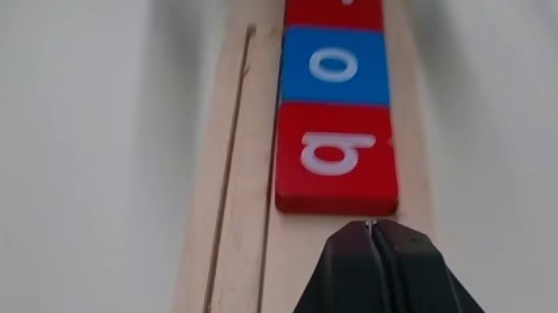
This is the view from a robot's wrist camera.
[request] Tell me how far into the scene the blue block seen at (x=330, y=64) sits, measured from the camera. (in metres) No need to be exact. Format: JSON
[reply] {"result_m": 0.15}
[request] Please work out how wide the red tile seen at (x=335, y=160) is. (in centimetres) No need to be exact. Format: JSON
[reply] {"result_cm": 3}
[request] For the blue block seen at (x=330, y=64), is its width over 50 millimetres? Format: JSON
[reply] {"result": false}
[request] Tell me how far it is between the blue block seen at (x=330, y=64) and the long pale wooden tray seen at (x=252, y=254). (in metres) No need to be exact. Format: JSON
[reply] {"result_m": 0.06}
